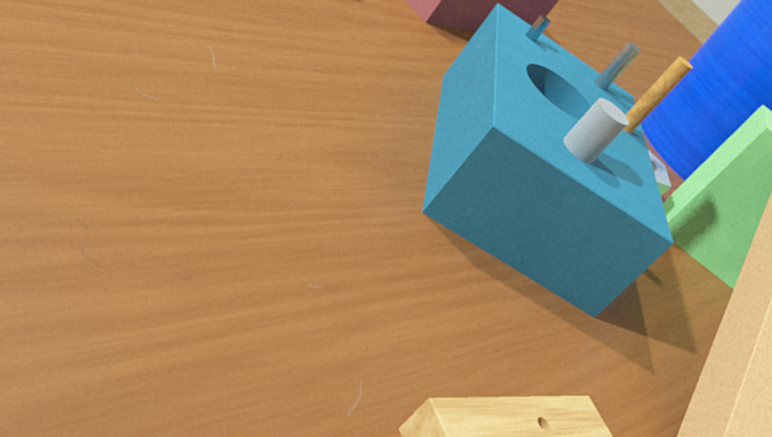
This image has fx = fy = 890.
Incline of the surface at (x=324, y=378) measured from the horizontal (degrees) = 0
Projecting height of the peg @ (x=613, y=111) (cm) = 2.1
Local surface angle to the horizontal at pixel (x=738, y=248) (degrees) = 90
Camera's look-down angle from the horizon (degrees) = 31
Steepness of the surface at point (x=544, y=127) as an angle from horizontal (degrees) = 0
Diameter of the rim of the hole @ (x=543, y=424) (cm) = 0.5
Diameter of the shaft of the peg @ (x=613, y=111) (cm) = 1.5
